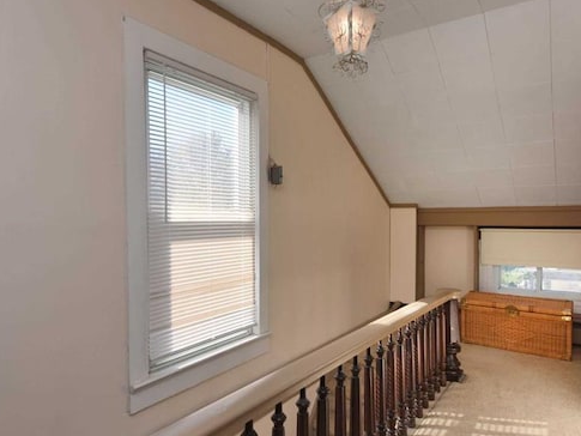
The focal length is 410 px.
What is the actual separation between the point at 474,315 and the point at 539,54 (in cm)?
252

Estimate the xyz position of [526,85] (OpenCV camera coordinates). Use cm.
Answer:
(154, -86, 269)

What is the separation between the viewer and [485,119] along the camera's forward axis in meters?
3.03

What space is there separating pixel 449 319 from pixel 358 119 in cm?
173

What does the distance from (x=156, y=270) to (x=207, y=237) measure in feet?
1.25

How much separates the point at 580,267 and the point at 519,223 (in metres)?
0.74

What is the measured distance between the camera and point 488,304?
13.0 ft

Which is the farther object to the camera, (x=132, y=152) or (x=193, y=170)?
(x=193, y=170)

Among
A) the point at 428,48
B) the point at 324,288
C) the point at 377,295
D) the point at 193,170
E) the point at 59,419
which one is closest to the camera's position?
the point at 59,419

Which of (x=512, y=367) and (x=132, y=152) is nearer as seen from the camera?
(x=132, y=152)

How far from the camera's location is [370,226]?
4.09 metres

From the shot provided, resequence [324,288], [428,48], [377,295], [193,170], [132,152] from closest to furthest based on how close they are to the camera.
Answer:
[132,152], [193,170], [428,48], [324,288], [377,295]

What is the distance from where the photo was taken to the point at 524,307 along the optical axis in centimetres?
377

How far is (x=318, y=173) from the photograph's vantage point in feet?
10.5

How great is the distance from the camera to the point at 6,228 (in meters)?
1.42

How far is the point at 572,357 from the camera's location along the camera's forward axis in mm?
3597

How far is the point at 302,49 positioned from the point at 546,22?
4.78 ft

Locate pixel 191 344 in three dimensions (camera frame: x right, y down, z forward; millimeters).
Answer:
(-528, 673, 2156)

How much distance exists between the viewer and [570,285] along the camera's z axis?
4.19 metres

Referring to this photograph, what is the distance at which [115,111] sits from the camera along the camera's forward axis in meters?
1.78

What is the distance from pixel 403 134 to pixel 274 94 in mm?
1245

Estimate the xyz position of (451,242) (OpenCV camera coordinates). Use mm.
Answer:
(1844, 284, 4679)
